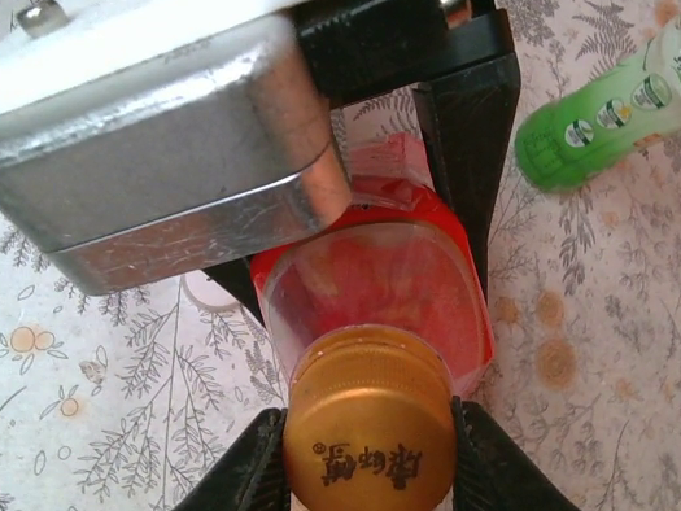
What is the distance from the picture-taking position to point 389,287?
123 millimetres

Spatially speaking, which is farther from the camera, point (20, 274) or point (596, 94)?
point (596, 94)

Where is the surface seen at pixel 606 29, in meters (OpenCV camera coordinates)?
(0.249, -0.212, 0.464)

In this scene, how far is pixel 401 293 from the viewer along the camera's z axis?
122 mm

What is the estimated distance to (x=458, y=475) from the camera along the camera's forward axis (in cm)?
8.4

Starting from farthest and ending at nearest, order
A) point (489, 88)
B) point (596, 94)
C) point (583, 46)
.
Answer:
point (583, 46), point (596, 94), point (489, 88)

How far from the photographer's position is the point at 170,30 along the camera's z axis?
2.73 inches

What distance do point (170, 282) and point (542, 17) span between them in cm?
38.5

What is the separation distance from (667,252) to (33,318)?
0.48 m

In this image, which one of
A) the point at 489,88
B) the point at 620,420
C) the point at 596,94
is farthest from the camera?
the point at 620,420

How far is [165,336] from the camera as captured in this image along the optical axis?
0.935 feet

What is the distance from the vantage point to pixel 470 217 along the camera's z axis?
0.462ft

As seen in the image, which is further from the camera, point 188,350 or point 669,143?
point 669,143

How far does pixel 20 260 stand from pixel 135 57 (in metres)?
0.25

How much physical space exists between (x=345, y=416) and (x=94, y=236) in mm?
50

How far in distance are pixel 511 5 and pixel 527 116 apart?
0.10 meters

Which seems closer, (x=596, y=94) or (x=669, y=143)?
(x=596, y=94)

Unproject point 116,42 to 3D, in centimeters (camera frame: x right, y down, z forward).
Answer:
(-3.1, -2.9, 6.9)

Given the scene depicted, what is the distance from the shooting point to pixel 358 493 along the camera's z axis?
8.5 cm

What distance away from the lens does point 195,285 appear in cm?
29.5

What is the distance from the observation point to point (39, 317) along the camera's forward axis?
0.27 meters

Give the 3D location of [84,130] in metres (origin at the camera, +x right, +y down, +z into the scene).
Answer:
(-0.034, -0.017, 0.068)
